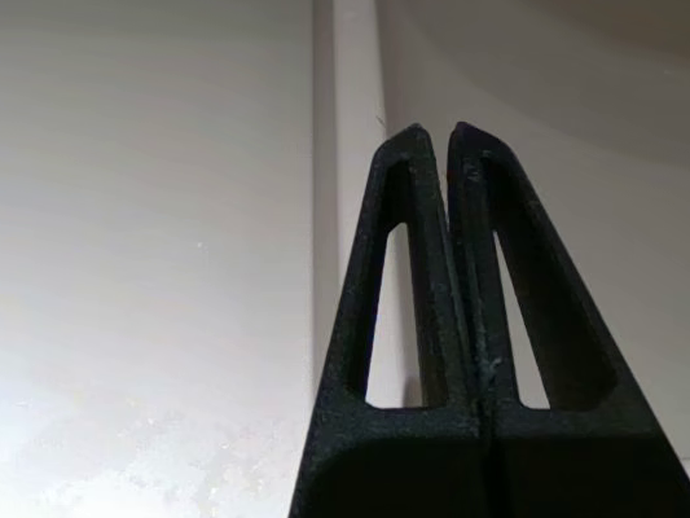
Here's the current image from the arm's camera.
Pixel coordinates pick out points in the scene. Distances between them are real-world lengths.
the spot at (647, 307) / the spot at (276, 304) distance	17.2 cm.
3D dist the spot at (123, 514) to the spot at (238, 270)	9.2 cm.
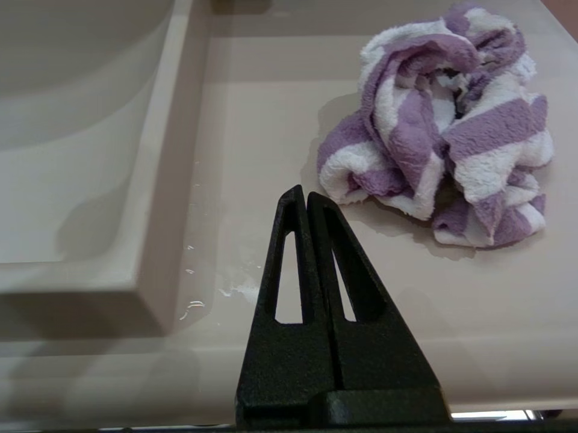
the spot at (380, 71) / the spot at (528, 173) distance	12.0 cm.
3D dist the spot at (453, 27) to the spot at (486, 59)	3.2 cm.
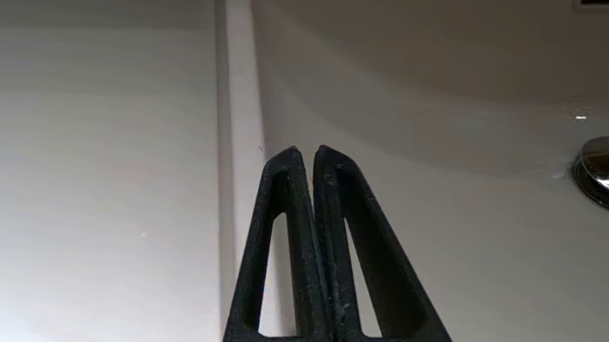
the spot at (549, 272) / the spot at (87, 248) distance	29.5 cm.
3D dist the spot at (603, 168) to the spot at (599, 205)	3.1 cm.
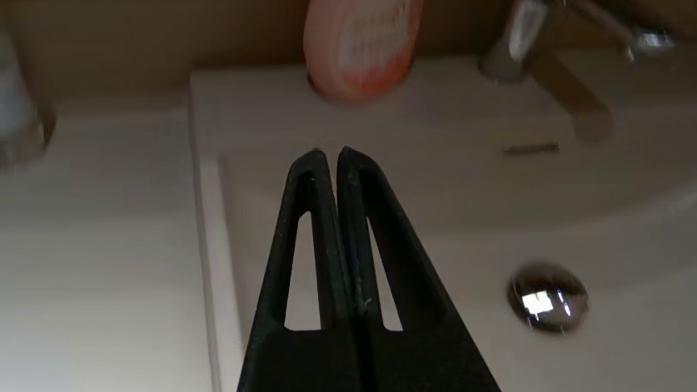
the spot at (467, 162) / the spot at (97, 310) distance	35.1 cm.
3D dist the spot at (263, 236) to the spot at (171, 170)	11.9 cm.
